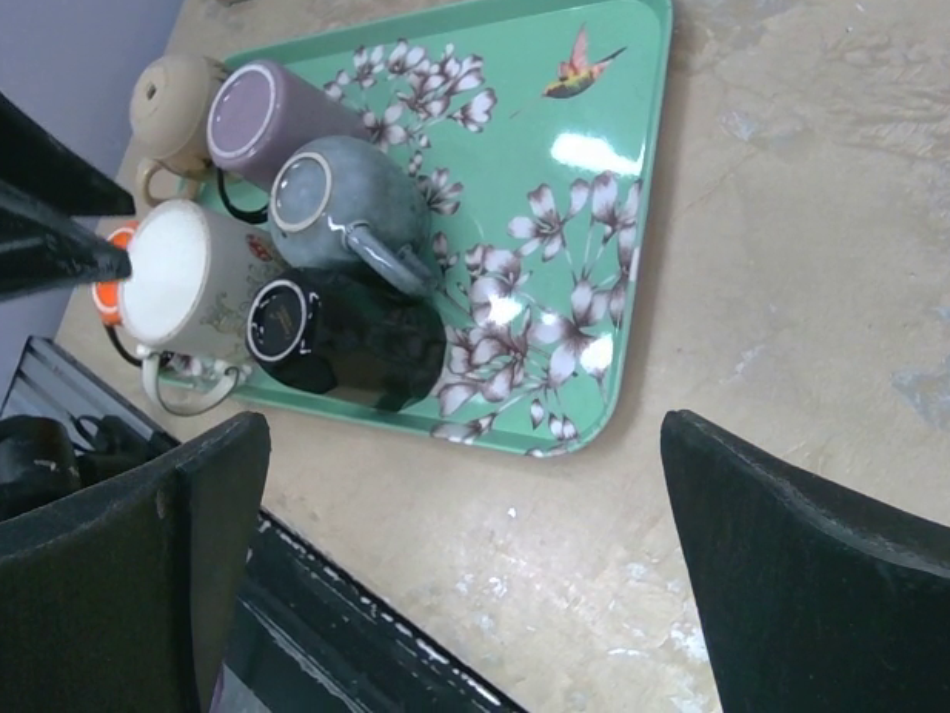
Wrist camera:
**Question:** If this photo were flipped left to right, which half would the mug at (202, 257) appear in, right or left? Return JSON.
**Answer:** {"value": "right"}

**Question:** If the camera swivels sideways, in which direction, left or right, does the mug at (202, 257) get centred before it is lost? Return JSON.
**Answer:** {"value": "left"}

